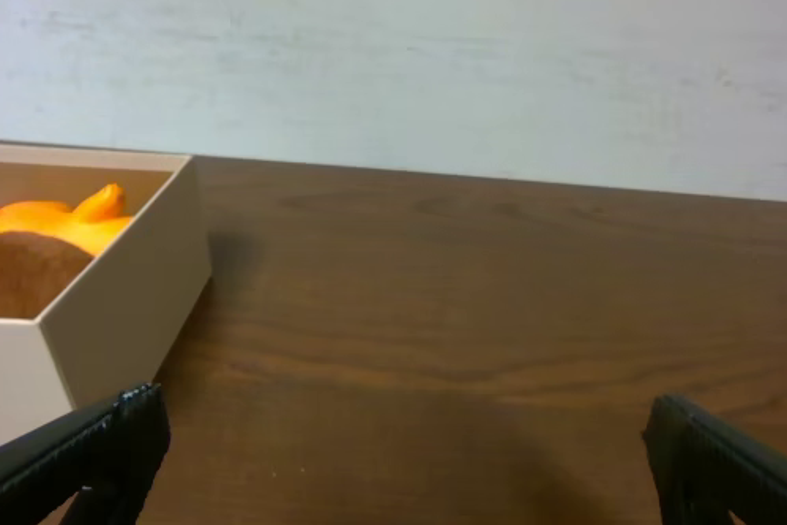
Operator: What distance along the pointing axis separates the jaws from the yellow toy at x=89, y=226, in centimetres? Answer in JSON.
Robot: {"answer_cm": 24.0}
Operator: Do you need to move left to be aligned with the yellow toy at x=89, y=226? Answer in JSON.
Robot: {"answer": true}
